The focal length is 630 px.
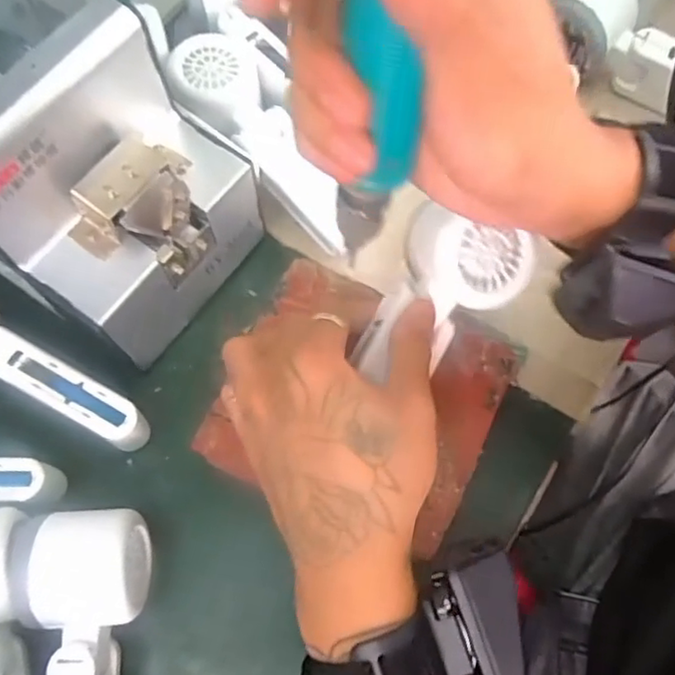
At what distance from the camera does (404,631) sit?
0.238m

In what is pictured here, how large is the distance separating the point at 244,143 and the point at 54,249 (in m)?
0.141

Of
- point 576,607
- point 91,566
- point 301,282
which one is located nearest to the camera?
point 91,566

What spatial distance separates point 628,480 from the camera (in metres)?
0.496

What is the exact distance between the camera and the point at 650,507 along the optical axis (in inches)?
18.63

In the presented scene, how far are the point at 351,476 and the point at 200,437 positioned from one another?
115 millimetres

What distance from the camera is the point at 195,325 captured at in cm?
40.6

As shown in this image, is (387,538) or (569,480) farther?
(569,480)

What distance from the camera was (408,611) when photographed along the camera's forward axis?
0.241m

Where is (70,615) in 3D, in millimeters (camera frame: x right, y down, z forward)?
(-133, 140, 307)

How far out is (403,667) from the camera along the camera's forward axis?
0.759ft

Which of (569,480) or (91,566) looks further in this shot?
(569,480)

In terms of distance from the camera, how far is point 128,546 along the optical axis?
32.7 centimetres

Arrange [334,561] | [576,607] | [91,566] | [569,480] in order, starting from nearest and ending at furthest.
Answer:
[334,561], [91,566], [576,607], [569,480]

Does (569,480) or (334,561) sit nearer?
(334,561)

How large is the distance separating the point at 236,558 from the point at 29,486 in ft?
0.390

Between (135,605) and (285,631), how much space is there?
8.3 centimetres

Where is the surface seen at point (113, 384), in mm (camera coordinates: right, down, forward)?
(-135, 32, 386)

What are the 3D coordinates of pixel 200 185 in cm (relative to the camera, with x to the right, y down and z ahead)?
(-7.2, -7.9, 34.9)

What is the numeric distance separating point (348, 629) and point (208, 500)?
0.159 meters

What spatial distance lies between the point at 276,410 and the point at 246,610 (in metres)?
0.144

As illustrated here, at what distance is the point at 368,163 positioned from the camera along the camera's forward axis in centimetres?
22.0

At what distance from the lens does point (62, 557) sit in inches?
12.45
